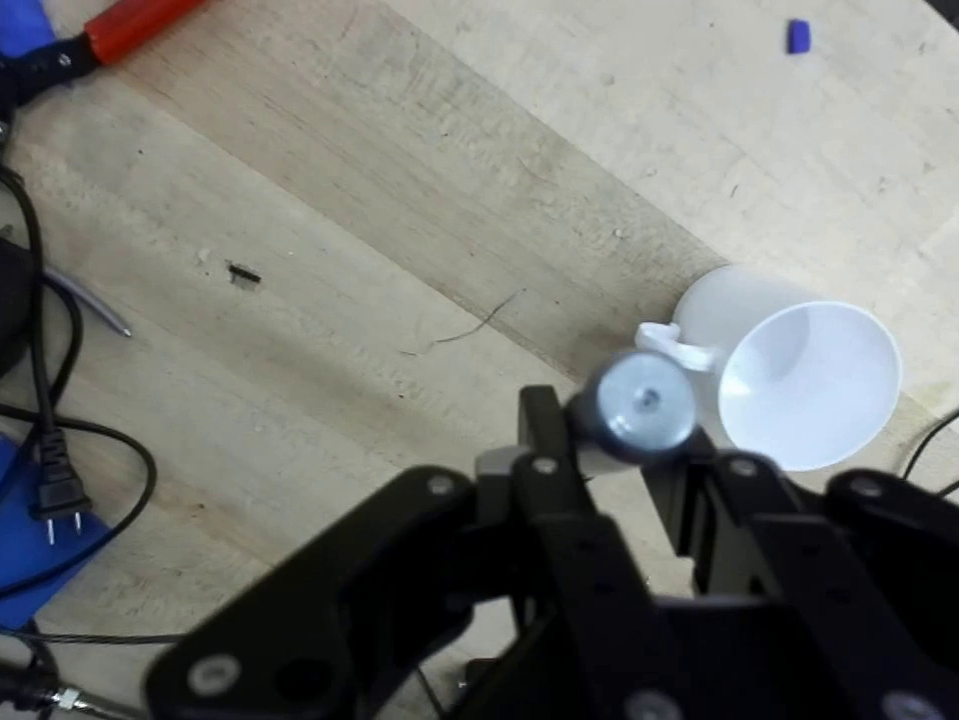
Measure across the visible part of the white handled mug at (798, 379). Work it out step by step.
Real size ≈ 10.1 cm
Opposite edges: (708, 274), (858, 449)
Apparent size = √((858 − 708)² + (449 − 274)²) = 230 px
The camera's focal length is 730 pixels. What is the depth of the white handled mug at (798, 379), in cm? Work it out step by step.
Depth = focal length × real size ÷ apparent size = 730 × 10.1 ÷ 230 = 32.1 cm
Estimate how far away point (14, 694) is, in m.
0.420
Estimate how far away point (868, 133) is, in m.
0.337
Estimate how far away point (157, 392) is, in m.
0.371
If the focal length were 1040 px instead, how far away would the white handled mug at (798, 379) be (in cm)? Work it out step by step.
Depth = focal length × real size ÷ apparent size = 1040 × 10.1 ÷ 230 = 45.7 cm
